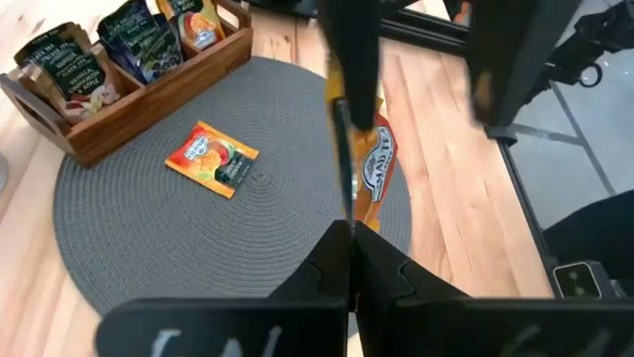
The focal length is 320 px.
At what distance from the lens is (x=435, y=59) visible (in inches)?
22.58

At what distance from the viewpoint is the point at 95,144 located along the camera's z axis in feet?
0.958

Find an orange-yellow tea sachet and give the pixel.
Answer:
(374, 163)

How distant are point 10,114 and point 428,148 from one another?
479 mm

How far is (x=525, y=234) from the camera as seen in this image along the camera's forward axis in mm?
435

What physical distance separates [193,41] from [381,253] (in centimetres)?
36.5

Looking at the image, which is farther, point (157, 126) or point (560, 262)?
point (560, 262)

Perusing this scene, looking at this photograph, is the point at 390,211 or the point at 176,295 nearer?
the point at 176,295

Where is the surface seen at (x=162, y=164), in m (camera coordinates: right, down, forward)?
(-0.161, -0.018, 0.329)

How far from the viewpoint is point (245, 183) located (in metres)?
0.345

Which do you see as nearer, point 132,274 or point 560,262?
point 132,274

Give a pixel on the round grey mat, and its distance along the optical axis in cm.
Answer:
(238, 247), 31.1 cm

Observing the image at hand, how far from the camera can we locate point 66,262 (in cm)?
26.3

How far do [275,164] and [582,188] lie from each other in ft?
7.095

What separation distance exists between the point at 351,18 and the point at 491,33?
0.036 meters

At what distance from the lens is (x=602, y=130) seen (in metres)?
2.216

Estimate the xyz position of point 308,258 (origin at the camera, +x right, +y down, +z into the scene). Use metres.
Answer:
(-0.003, 0.018, 0.077)

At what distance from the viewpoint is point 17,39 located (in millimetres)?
348

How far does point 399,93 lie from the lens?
497 mm

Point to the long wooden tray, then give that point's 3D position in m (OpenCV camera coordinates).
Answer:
[149,94], at (-0.167, -0.085, 0.313)
